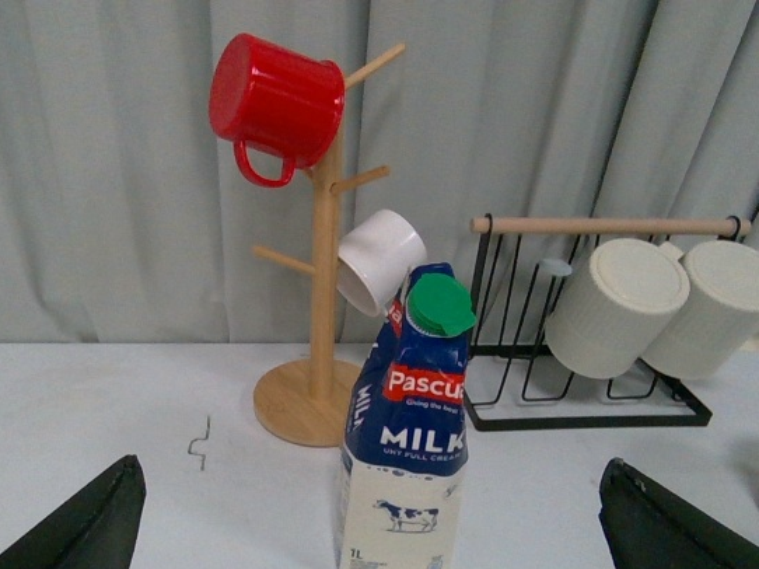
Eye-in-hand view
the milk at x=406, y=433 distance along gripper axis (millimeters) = 149
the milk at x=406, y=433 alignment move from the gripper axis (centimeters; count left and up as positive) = [-4.1, -11.4]
